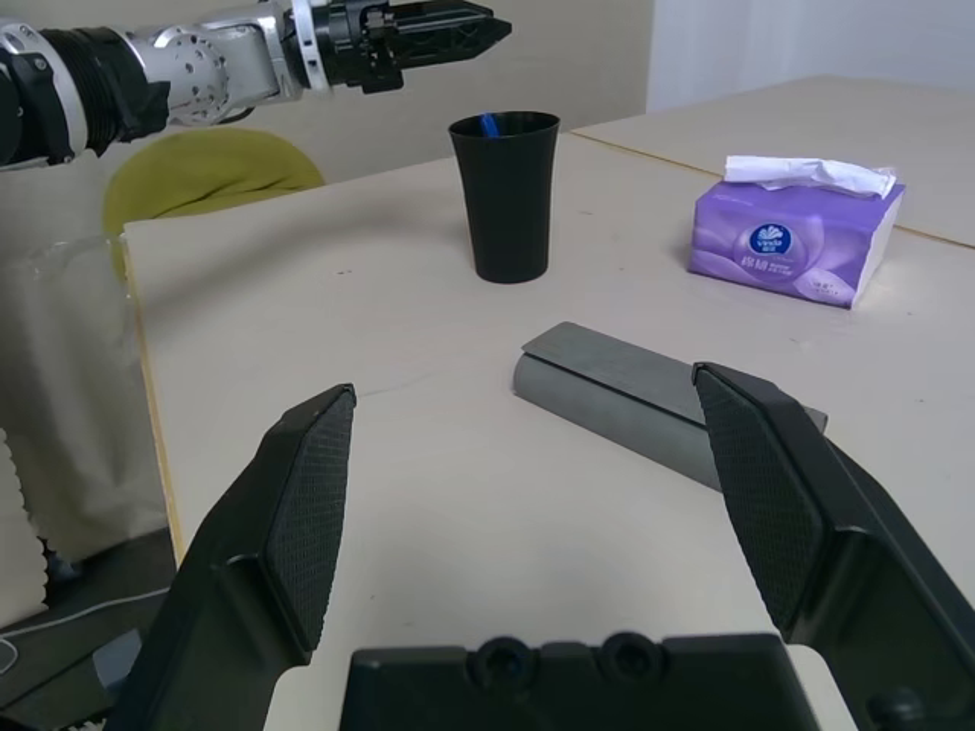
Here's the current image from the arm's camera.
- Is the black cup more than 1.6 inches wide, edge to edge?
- Yes
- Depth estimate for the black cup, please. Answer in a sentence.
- The camera sees the black cup at a depth of 15.9 inches.
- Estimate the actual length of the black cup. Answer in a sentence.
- The object referred to as the black cup is roughly 5.0 inches long.
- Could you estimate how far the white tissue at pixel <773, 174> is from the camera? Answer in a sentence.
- Looking through the camera, the white tissue at pixel <773, 174> is about 16.1 inches away.
